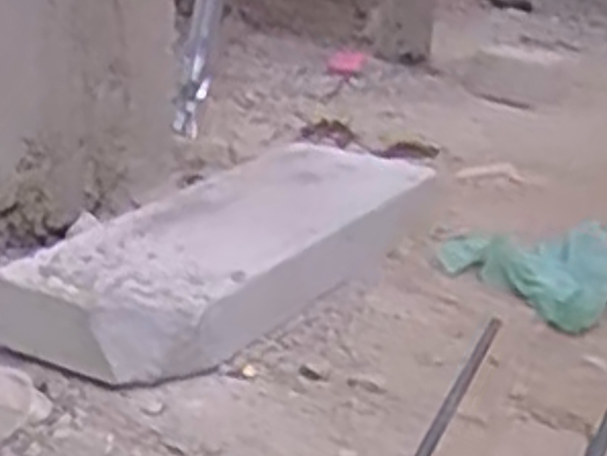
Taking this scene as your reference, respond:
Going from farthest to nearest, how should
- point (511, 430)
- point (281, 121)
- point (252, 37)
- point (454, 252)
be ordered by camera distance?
point (252, 37) → point (281, 121) → point (454, 252) → point (511, 430)

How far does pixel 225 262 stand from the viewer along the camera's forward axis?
1131mm

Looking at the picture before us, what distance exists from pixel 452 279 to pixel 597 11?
168.2 cm

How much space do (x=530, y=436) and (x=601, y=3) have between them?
77.11 inches

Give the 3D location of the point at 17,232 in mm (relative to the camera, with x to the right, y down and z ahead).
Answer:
(-289, 4, 1208)

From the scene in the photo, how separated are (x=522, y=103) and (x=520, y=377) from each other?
40.44 inches

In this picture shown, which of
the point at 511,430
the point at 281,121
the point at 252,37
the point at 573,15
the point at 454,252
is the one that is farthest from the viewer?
the point at 573,15

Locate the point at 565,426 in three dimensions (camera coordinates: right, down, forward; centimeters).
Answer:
(22.1, 16.8, 104.3)

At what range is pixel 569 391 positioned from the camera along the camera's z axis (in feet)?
3.564

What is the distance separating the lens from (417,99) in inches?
85.98

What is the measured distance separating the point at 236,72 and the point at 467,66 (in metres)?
0.404

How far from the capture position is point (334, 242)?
1.318 metres

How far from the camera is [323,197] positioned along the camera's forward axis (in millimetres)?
1374

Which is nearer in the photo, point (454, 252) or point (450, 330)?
point (450, 330)

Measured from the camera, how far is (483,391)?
109.9 centimetres

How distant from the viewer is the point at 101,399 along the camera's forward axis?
40.97 inches

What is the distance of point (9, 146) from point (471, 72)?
1165 millimetres

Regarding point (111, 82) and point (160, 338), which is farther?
point (111, 82)

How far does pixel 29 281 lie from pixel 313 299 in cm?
30.8

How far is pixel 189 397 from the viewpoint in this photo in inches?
41.08

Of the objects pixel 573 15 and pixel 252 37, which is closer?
pixel 252 37

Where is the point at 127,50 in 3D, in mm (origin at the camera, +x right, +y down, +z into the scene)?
(-190, -193, 1308)

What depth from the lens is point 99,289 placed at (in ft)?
3.520
